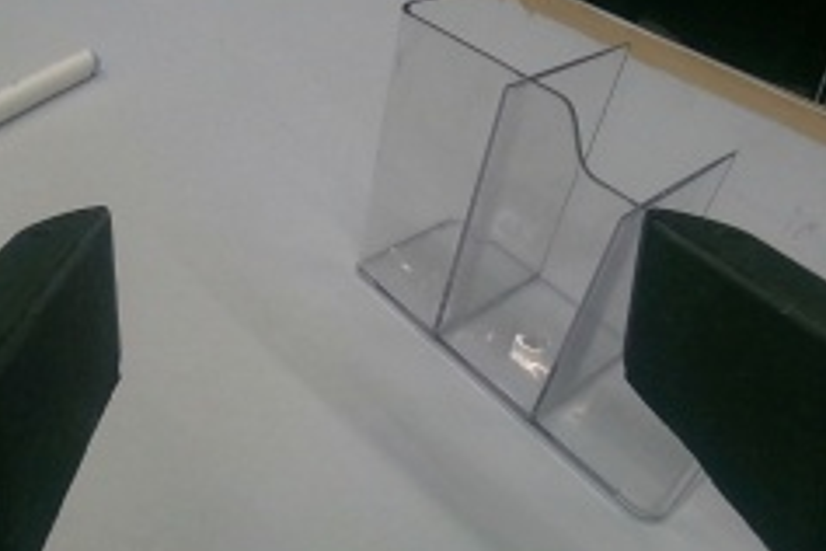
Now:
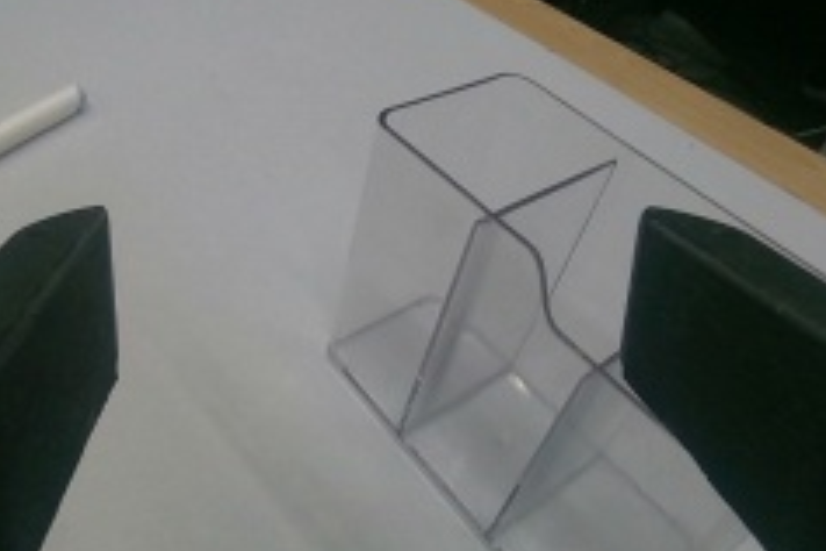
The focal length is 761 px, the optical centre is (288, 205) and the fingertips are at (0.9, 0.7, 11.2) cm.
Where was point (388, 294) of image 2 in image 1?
[412, 217]
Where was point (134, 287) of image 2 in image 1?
[162, 221]
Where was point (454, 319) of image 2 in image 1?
[489, 190]
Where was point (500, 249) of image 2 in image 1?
[532, 109]
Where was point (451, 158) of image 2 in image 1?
[479, 36]
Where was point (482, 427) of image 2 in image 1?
[516, 324]
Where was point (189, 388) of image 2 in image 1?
[225, 305]
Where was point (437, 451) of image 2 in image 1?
[473, 348]
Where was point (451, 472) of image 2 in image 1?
[489, 365]
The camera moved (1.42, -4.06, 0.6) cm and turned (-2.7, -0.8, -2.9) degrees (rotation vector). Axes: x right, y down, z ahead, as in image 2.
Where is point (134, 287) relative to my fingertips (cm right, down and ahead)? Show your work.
Match in image 1: (162, 221)
Lens distortion: small
Without the rotation = (162, 221) rotated by (2.7, 0.8, 2.9) degrees = (173, 179)
Shift in y = 179 − 287 = -108 px
Pixels from centre = 179 − 205 = -26 px
Depth = (focal length × move down − pixels from centre × move ahead) / shift = (761 × (-4.06) − (-26) × 0.6) / (-108) = (-3089.66 − (-15.6)) / (-108) = -3074.06 / (-108) = 28.5 cm
Right of the camera = (x − centre x) × depth / focal length = (134 − 288) × 28.5 / 761 = -5.8 cm
Down from the camera = (y − centre y) × depth / focal length = (287 − 205) × 28.5 / 761 = 3.1 cm
Offset = (right, down, depth) − fingertips = (-5.8, 3.1, 28.5) − (0.9, 0.7, 11.2) = (-6.7, 2.4, 17.3) cm
Between the fingers? no
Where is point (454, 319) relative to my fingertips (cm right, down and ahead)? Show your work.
Match in image 1: (489, 190)
Lens distortion: small
Without the rotation = (489, 190) rotated by (2.7, 0.8, 2.9) degrees = (502, 164)
Shift in y = 164 − 319 = -155 px
Pixels from centre = 164 − 205 = -41 px
Depth = (focal length × move down − pixels from centre × move ahead) / shift = (761 × (-4.06) − (-41) × 0.6) / (-155) = (-3089.66 − (-24.6)) / (-155) = -3065.06 / (-155) = 19.8 cm
Right of the camera = (x − centre x) × depth / focal length = (454 − 288) × 19.8 / 761 = 4.3 cm
Down from the camera = (y − centre y) × depth / focal length = (319 − 205) × 19.8 / 761 = 3.0 cm
Offset = (right, down, depth) − fingertips = (4.3, 3.0, 19.8) − (0.9, 0.7, 11.2) = (3.4, 2.3, 8.6) cm
Between the fingers? no
